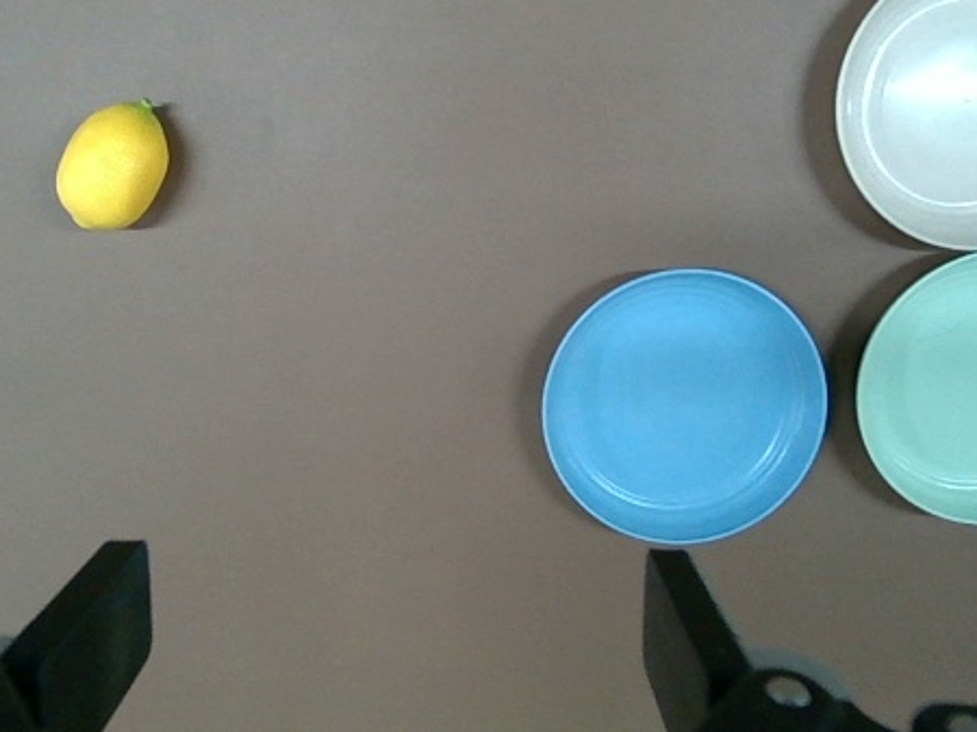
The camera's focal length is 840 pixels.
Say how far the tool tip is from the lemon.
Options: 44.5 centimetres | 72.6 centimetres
44.5 centimetres
